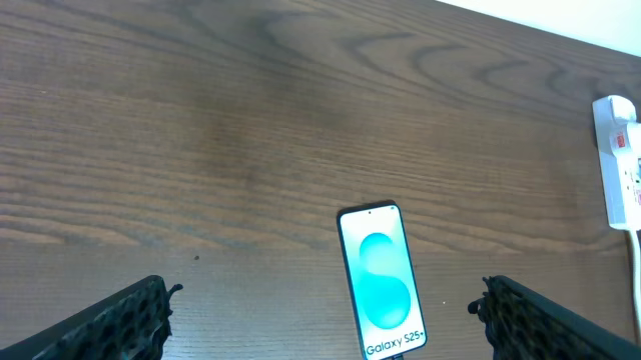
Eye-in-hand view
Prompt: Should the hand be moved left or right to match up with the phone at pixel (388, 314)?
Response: Right

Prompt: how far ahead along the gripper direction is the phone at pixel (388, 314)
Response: About 17.5 cm

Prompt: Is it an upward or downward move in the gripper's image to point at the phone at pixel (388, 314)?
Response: Down

